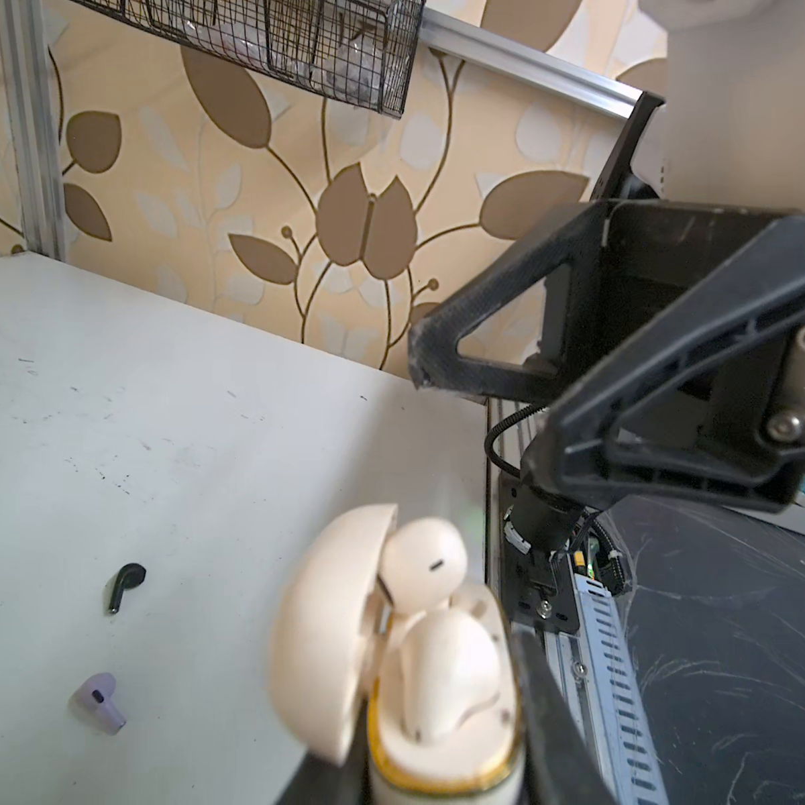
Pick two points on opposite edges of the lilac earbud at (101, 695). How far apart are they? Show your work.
Real size ≈ 2.9 cm
Edges: (86, 681), (125, 718)
Size in pixels = sqrt((125 - 86)^2 + (718 - 681)^2) = 54 px
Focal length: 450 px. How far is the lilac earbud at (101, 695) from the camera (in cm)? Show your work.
Depth = focal length * real size / size in pixels = 450 * 2.9 / 54 = 24.2 cm
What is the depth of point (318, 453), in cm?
48.7
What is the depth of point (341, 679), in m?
0.065
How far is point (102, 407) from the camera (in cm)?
44.6
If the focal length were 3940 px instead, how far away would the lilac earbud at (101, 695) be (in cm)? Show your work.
Depth = focal length * real size / size in pixels = 3940 * 2.9 / 54 = 211.6 cm
